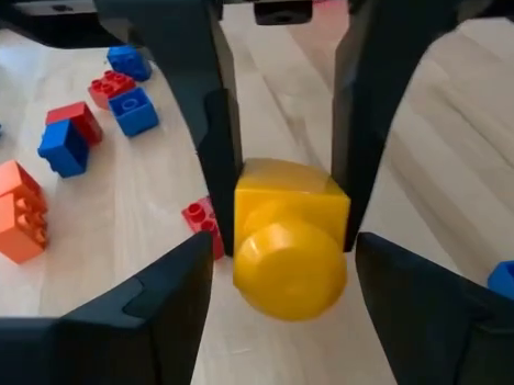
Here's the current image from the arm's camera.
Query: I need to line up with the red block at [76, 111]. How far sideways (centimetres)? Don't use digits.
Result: Fifteen centimetres to the left.
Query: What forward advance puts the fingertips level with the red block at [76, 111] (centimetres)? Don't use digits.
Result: Nineteen centimetres.
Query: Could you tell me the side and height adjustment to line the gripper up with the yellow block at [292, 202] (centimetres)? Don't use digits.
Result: Zero centimetres to the right / two centimetres up.
